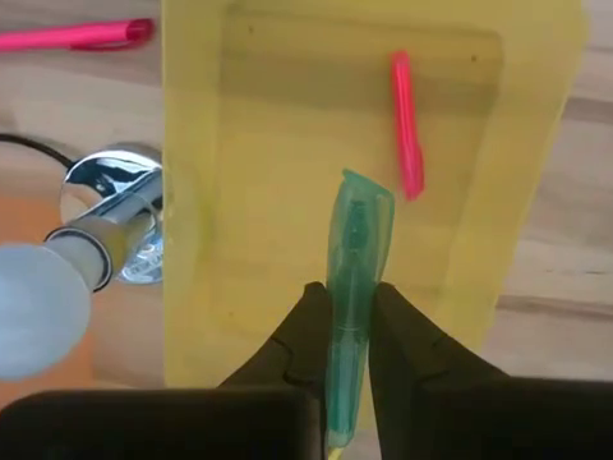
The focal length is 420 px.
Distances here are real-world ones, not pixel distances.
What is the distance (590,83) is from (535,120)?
0.035 meters

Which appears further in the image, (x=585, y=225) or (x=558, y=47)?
(x=585, y=225)

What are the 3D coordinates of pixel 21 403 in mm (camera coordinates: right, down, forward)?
(-24, 14, 34)

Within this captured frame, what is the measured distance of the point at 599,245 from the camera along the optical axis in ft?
0.904

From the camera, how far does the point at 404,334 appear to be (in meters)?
0.076

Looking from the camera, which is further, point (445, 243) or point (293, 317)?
point (445, 243)

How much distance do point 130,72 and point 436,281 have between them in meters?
0.248

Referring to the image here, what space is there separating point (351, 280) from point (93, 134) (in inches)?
9.67

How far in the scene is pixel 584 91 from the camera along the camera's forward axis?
0.243 meters

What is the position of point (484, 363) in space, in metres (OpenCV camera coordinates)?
(0.029, 0.021, 0.066)

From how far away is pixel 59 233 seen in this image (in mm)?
212

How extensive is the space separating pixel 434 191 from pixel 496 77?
0.247ft

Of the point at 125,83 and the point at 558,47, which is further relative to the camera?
the point at 125,83

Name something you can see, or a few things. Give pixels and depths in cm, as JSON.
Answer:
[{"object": "red marker", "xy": [409, 127], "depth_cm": 25.4}, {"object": "green marker", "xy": [358, 294], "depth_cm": 10.4}]

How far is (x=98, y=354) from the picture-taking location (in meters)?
0.344

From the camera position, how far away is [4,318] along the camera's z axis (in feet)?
0.537

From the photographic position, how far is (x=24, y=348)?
168 mm

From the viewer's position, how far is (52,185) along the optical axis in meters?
0.294
